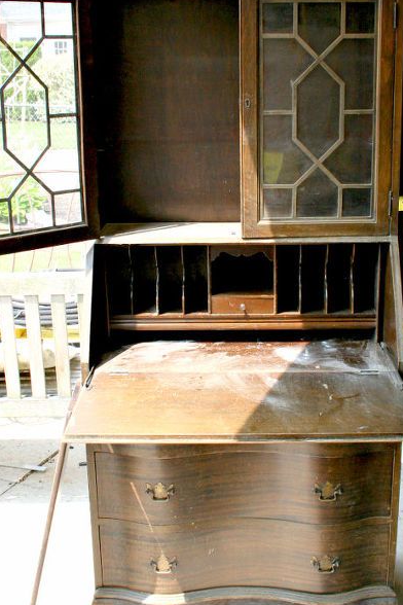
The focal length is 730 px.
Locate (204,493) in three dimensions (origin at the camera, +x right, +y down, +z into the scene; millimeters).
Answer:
(8, 534, 2073)

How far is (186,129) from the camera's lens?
2.44 m

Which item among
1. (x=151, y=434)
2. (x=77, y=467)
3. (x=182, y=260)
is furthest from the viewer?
(x=77, y=467)

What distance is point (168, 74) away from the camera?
239cm

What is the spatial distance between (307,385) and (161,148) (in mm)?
935

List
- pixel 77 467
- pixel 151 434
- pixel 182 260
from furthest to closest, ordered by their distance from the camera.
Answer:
pixel 77 467
pixel 182 260
pixel 151 434

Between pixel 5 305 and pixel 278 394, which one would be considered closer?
pixel 278 394

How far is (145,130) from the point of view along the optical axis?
2433mm

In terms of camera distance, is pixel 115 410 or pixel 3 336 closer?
pixel 115 410

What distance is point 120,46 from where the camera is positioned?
236 cm

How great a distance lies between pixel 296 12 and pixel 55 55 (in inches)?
28.0

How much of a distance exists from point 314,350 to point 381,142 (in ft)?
2.27

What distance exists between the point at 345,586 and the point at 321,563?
11 cm

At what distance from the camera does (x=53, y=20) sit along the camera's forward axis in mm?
2068

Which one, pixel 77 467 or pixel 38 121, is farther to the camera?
pixel 77 467

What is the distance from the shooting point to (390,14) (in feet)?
6.72

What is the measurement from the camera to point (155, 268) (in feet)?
8.05

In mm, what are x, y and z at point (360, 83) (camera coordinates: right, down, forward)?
(471, -647, 2133)

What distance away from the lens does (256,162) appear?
2.18 m

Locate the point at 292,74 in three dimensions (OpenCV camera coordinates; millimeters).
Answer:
(269, -672, 2130)

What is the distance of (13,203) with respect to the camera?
213 cm

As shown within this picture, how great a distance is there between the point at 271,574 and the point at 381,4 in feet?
5.48

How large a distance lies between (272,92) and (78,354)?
2.14m
